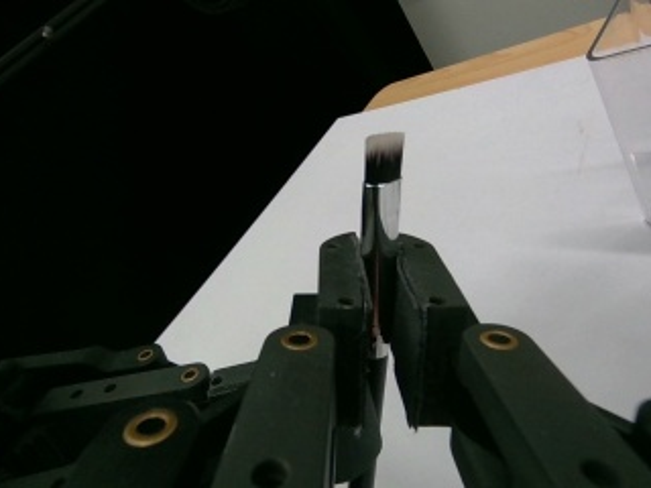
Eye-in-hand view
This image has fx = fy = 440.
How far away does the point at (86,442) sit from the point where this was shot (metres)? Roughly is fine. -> about 0.13 metres
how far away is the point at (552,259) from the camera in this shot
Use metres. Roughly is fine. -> about 0.24 metres
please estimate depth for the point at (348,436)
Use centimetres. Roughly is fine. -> about 8 centimetres
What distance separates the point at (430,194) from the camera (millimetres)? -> about 357 millimetres
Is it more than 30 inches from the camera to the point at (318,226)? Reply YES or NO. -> NO
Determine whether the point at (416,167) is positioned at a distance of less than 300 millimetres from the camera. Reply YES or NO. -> NO
